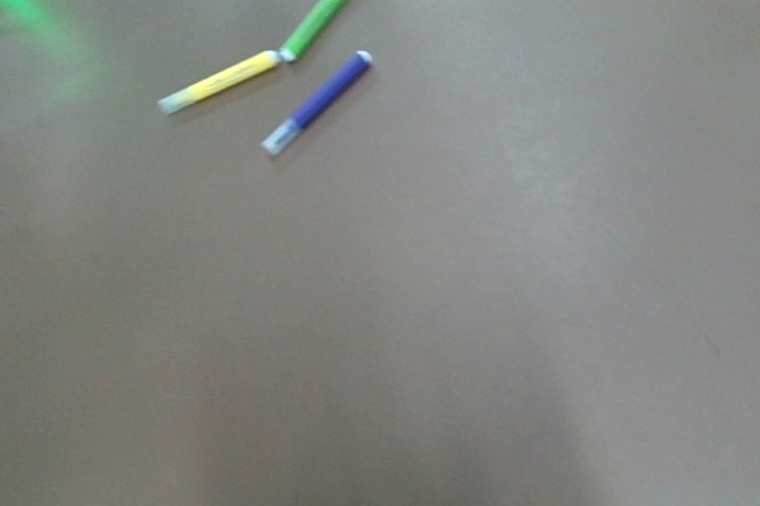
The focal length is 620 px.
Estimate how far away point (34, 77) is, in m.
0.742
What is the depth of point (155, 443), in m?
0.483
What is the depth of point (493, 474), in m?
0.404
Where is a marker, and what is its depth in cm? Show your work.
Position in the image: (361, 59)
Endpoints: (267, 151), (368, 54)
Size in the image = √((368 − 267)² + (151 − 54)²) = 140 px
True size ≈ 13.4 cm
Distance from the camera = focal length × true size ÷ size in the image = 620 × 13.4 ÷ 140 = 59.3 cm
